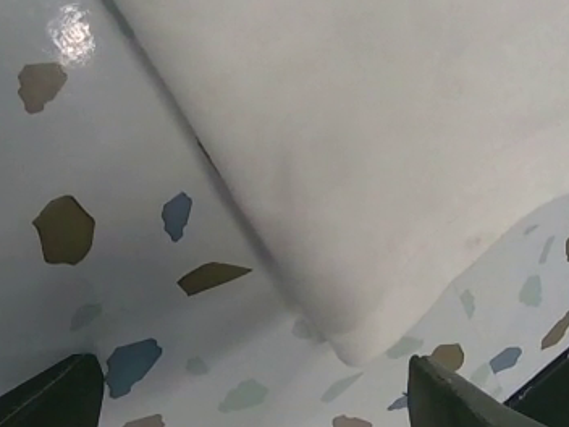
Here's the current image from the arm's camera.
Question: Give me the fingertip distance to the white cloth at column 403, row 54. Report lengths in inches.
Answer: It's 3.1 in.

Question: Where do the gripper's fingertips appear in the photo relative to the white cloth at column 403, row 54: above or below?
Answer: In the photo, the gripper's fingertips are below the white cloth at column 403, row 54.

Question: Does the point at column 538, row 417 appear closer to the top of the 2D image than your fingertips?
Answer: No.

